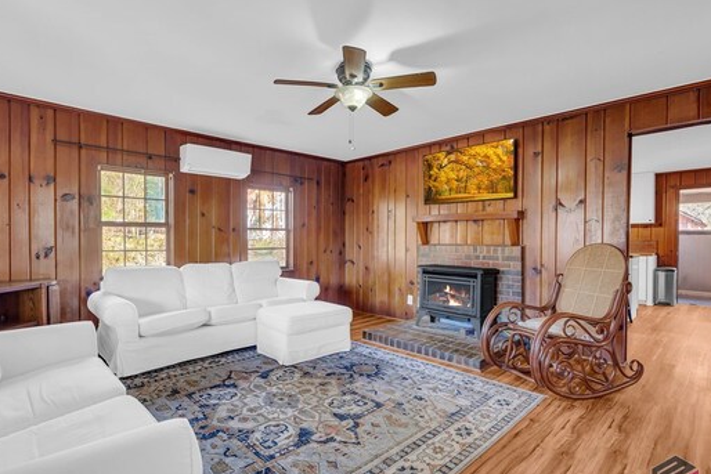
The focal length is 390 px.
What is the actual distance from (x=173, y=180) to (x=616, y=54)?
159 inches

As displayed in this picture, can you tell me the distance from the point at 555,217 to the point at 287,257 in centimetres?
323

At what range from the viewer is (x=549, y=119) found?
13.4 ft

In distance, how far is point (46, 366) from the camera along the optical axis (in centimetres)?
195

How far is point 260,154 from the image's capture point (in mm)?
4996

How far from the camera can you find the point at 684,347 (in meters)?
4.25

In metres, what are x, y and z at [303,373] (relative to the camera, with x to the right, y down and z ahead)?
(-0.44, 1.13, 3.14)

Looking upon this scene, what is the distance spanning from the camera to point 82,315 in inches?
140

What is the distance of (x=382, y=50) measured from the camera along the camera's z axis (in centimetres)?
251

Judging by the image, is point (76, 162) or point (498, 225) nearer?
point (76, 162)

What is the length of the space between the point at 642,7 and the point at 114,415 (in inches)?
126

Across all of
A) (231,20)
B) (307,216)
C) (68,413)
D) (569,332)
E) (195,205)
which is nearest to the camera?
(68,413)

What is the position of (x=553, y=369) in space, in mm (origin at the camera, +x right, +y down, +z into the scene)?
(1448, 985, 2982)

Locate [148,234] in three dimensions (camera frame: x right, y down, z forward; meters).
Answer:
(-2.26, -0.03, 4.03)

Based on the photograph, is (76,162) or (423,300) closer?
(76,162)

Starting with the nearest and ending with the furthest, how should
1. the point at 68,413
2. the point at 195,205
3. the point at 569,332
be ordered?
the point at 68,413, the point at 569,332, the point at 195,205

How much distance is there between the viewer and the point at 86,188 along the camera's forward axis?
358cm

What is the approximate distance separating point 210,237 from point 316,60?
2.65 meters

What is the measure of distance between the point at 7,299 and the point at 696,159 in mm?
8883

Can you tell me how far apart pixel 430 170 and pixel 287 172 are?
1.90m

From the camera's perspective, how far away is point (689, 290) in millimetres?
8489

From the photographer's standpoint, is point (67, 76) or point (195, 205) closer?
point (67, 76)

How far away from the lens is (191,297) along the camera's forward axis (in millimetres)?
3743
